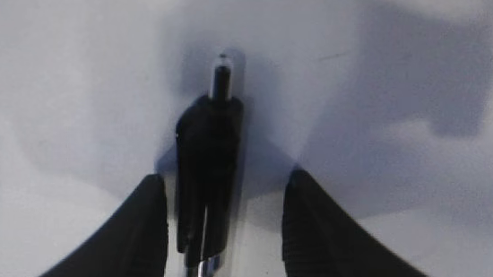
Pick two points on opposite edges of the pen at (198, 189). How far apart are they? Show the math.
Physical span ≈ 1.4 cm
Opposite edges: (177, 187), (231, 193)
Span in pixels = sqrt((231 - 177)^2 + (193 - 187)^2) = 54 px
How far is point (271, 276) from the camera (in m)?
0.131
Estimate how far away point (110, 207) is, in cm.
12.6
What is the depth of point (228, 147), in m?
0.103
